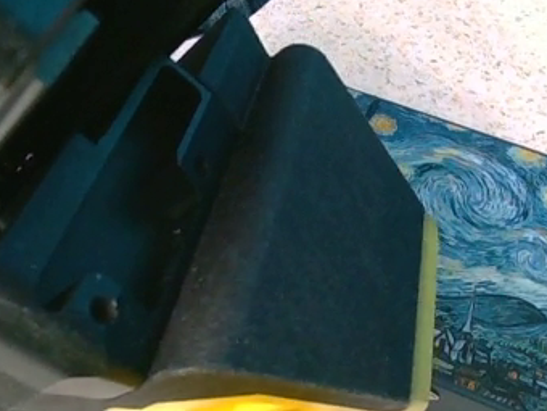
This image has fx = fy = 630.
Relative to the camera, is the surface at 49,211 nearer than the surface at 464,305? Yes
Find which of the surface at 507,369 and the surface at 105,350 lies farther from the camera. Out of the surface at 507,369 and the surface at 105,350, the one further from the camera is the surface at 507,369.
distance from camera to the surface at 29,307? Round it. From the lens, the surface at 29,307 is about 0.06 metres away.
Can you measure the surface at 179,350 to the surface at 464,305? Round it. The surface at 464,305 lies at a distance from the surface at 179,350 of about 0.20 metres.
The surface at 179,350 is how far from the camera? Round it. The z-distance from the camera to the surface at 179,350 is 0.07 metres.
